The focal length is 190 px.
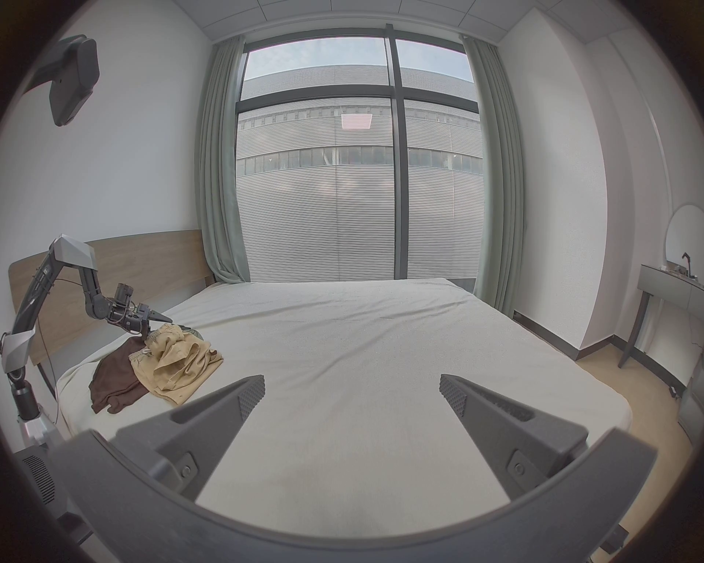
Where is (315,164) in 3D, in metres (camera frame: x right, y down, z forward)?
(-0.291, -0.950, 1.380)

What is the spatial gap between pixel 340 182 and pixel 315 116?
64.7 cm

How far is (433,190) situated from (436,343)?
1248mm

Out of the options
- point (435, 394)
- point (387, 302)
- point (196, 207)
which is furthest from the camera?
point (196, 207)

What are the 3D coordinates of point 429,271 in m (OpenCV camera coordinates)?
(0.641, -0.084, 1.506)

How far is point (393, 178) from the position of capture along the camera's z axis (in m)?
1.436

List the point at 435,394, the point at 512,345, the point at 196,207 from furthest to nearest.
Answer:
the point at 196,207, the point at 512,345, the point at 435,394

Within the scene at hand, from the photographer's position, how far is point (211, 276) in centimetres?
139.8

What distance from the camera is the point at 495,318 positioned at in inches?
29.84

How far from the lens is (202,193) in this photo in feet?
3.887

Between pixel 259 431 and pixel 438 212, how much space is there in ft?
5.423

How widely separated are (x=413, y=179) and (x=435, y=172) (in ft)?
0.663

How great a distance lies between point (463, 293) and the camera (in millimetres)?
1116

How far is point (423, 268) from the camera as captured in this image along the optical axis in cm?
150.0

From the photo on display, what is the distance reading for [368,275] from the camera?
164.1 centimetres

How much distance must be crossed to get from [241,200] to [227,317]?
1.092 meters

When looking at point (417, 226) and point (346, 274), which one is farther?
point (346, 274)

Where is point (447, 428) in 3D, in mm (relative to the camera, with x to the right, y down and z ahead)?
(199, 305, 308)

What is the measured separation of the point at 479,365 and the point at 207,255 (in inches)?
71.04

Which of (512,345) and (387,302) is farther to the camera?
(387,302)

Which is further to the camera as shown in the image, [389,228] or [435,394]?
[389,228]

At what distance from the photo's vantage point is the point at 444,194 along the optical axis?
1359 mm

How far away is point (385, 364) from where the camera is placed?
1.749 ft
